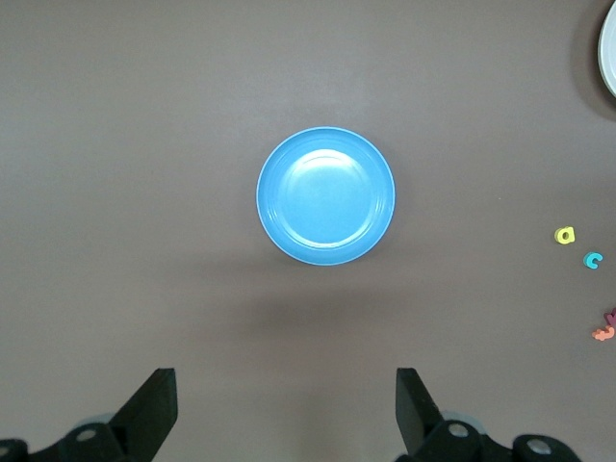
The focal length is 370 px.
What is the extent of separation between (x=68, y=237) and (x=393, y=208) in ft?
1.599

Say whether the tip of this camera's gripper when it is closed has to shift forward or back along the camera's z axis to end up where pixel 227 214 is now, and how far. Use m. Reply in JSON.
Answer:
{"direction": "forward", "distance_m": 0.393}

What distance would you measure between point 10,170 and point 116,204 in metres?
0.162

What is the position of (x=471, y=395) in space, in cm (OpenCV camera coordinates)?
(26.2, 26.2, 60.6)

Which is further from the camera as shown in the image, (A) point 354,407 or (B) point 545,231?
(A) point 354,407

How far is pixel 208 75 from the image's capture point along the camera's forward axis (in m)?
0.524

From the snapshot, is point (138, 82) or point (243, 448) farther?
point (243, 448)

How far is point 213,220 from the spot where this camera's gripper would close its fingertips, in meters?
0.426

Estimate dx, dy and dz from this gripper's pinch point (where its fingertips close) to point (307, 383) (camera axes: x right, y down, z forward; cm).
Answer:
(0.5, 17.8, 43.8)

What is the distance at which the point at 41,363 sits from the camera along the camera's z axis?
59.6 centimetres

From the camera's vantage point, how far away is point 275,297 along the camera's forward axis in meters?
0.579

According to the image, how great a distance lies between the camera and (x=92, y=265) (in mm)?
570

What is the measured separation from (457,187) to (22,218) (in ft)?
2.146

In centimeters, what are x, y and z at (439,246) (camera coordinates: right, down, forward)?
(19.5, 1.8, 56.7)

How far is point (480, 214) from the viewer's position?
22.01 inches

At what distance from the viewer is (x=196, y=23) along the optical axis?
0.512 meters

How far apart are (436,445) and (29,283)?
2.195 feet

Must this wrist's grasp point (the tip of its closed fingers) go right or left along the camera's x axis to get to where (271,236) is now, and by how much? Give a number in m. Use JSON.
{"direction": "left", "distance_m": 0.046}

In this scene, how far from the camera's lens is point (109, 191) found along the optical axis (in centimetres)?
55.1

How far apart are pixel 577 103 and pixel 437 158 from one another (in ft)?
0.698

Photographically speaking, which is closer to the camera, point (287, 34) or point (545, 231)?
point (287, 34)

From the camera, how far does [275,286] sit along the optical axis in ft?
1.889

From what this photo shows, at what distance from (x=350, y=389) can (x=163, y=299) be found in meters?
0.332

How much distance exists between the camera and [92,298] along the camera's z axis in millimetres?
578

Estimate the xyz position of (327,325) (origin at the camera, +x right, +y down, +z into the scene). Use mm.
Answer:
(26, 142, 586)
